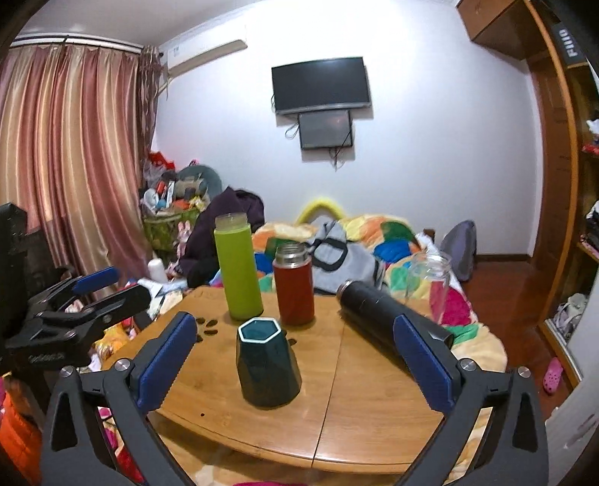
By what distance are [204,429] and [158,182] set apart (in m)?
2.26

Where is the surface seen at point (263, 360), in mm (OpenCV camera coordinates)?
(-35, 114, 205)

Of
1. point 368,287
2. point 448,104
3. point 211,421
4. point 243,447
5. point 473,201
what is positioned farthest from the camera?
point 473,201

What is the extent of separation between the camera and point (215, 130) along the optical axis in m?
1.85

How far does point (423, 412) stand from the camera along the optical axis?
0.18 m

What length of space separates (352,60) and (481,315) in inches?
79.09

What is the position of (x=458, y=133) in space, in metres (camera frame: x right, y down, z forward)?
(1.281, -0.887, 1.415)

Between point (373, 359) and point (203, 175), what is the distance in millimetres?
2028

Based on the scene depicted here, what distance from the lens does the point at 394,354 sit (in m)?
0.28

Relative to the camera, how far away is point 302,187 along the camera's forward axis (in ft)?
6.19

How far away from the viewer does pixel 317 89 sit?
1504 mm

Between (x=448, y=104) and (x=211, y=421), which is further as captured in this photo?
(x=448, y=104)

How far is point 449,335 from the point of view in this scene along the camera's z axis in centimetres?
21.8

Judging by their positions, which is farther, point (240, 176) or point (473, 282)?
point (240, 176)

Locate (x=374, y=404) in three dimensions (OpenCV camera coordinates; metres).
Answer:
(0.085, 0.180, 0.207)

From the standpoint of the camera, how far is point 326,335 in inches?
13.34

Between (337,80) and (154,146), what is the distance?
1911 mm

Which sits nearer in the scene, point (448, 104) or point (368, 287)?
point (368, 287)

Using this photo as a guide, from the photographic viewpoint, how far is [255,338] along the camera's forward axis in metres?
0.21

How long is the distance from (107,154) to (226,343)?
6.447 ft

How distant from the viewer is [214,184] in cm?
190.9

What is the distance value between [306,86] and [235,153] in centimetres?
84.0

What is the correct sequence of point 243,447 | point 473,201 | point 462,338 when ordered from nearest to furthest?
point 243,447 → point 462,338 → point 473,201
